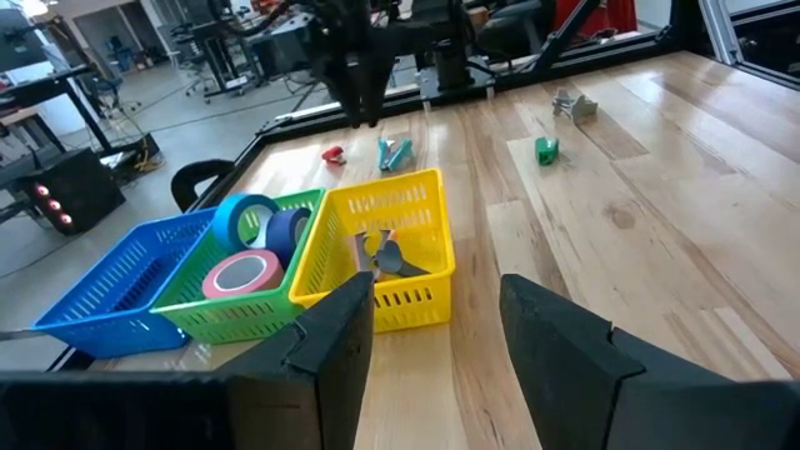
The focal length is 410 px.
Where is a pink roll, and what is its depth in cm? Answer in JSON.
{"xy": [248, 274], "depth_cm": 32.8}
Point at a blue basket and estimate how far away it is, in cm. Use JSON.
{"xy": [101, 319], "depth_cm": 31.0}
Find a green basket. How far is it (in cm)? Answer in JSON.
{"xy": [240, 318], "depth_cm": 30.2}
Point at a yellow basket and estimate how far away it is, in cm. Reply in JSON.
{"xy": [393, 204], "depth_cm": 39.0}
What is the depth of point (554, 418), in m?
0.078
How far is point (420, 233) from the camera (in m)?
0.390
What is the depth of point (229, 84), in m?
4.613
